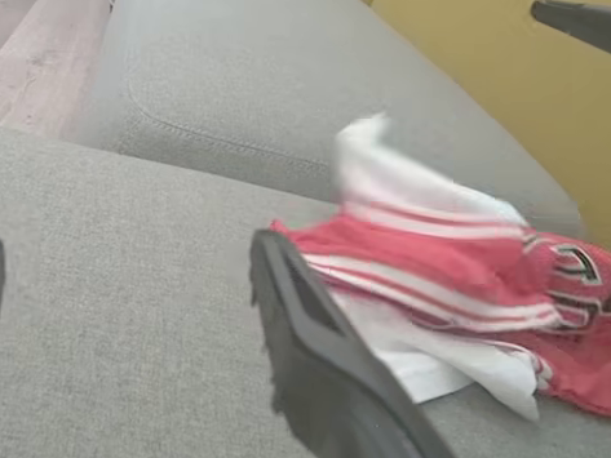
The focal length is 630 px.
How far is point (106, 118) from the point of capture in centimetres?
64.3

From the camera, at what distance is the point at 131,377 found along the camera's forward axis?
0.261 metres

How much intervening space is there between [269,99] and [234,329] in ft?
1.366

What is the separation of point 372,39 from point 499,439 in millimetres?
871

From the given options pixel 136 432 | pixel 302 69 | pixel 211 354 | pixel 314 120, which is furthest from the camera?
pixel 302 69

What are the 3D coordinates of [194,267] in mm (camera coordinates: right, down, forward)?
(-59, 21, 344)

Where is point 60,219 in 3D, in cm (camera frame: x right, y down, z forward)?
(-13.6, -0.4, 33.7)

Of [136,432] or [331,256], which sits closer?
[136,432]

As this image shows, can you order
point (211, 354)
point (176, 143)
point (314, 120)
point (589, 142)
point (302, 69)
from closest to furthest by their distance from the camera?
point (211, 354) → point (176, 143) → point (314, 120) → point (302, 69) → point (589, 142)

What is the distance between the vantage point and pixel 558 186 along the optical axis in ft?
2.760

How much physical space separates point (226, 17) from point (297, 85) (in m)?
0.220

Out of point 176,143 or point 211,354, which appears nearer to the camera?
point 211,354

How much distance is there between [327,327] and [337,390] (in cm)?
1.0

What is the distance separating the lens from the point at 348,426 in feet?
0.246

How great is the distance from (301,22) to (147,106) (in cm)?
42.5

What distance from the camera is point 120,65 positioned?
71.6cm

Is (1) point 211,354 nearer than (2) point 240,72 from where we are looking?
Yes

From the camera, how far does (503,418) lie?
335mm

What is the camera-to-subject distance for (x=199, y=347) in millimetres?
292

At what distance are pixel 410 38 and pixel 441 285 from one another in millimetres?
1147

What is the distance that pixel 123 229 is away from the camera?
351mm

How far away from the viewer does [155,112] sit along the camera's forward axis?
61.7 centimetres

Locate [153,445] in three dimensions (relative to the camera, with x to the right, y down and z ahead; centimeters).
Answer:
(-5.7, 8.3, 23.9)
